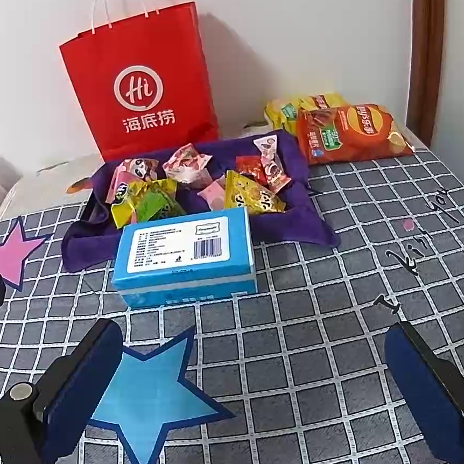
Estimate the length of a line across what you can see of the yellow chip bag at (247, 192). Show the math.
True size ≈ 7.9 cm
Edge pixels: (225, 188), (283, 201)
Apparent size = sqrt((283 - 225)^2 + (201 - 188)^2) = 59 px
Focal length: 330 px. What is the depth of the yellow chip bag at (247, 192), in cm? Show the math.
Distance from the camera = focal length * true size / apparent size = 330 * 7.9 / 59 = 44.2 cm
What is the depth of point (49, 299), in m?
0.386
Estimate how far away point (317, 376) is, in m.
0.287
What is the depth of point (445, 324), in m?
0.300
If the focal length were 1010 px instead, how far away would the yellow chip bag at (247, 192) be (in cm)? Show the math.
Distance from the camera = focal length * true size / apparent size = 1010 * 7.9 / 59 = 135.2 cm
